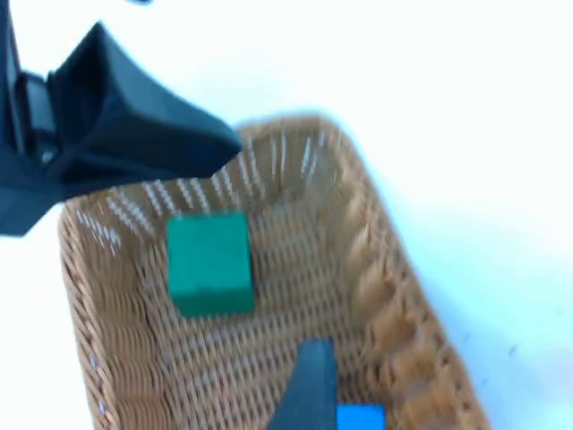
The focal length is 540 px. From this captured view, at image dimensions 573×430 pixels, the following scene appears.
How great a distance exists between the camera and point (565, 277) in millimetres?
387

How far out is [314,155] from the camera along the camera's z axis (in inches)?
14.86

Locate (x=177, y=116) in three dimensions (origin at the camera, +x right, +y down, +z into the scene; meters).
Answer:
(-0.030, -0.032, 0.155)

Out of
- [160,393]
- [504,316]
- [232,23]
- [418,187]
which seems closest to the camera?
[160,393]

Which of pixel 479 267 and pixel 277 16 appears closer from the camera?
pixel 479 267

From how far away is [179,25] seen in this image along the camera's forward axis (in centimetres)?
48.3

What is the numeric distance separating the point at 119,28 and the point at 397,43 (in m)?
0.243

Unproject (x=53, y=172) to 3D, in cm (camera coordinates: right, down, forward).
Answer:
(-5.6, -1.4, 13.4)

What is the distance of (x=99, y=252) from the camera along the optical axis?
0.350 metres

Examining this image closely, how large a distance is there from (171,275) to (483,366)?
21.1cm

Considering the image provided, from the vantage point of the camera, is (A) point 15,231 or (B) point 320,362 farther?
(A) point 15,231

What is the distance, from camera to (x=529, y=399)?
35.3cm

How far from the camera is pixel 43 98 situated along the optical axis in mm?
136

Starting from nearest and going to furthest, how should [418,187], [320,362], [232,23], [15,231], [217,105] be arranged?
[320,362] → [15,231] → [418,187] → [217,105] → [232,23]

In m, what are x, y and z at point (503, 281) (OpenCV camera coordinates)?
(0.153, 0.036, 0.385)

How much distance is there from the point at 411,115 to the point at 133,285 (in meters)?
0.253

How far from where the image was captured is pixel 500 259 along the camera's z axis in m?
0.392

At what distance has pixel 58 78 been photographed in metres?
0.140

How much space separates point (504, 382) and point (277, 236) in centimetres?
17.9

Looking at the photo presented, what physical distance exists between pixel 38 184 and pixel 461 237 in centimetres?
32.7

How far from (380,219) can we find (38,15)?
0.367 m

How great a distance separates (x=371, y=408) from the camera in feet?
0.957

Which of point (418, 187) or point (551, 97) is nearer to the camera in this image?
point (418, 187)
